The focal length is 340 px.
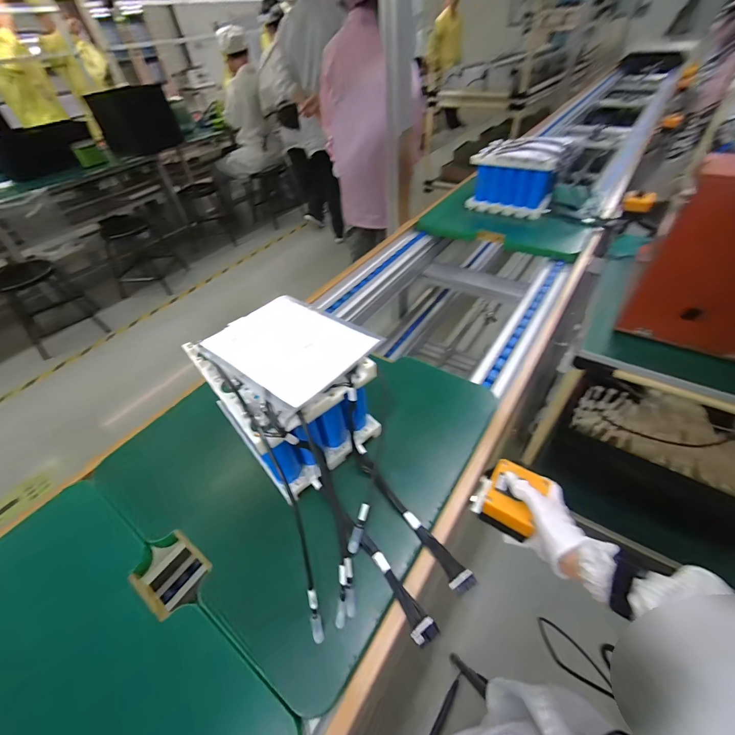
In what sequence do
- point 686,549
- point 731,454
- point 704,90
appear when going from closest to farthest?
point 731,454 < point 686,549 < point 704,90

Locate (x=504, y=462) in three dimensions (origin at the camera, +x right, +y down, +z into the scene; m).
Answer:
(0.202, 0.140, 0.500)

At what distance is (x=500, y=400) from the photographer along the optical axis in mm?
572

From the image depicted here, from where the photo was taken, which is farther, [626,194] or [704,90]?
[704,90]

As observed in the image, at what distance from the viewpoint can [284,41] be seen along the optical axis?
1932 mm

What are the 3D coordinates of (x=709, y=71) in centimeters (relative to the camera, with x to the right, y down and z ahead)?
(135.6, -117.5, 134.1)

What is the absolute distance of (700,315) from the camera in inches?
24.17

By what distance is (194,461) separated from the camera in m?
0.568

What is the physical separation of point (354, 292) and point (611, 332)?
58.7cm

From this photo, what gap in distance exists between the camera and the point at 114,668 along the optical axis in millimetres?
557

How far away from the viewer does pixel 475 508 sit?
1.680 feet

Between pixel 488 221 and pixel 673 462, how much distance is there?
2.700ft

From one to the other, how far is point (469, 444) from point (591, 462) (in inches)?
28.38

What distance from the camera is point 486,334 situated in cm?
149.1

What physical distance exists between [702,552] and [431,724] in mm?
835

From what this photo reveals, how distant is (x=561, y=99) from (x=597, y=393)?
5.843 feet

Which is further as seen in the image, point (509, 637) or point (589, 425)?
point (589, 425)

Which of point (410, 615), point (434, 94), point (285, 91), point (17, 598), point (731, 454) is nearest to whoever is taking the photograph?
point (410, 615)

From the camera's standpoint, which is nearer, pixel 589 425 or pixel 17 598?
pixel 17 598

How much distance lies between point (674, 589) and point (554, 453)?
82.9 cm

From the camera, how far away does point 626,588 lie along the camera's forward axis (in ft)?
1.123

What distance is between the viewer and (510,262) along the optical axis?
1599 millimetres

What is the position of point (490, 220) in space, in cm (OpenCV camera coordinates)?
(38.5, -46.1, 105.7)
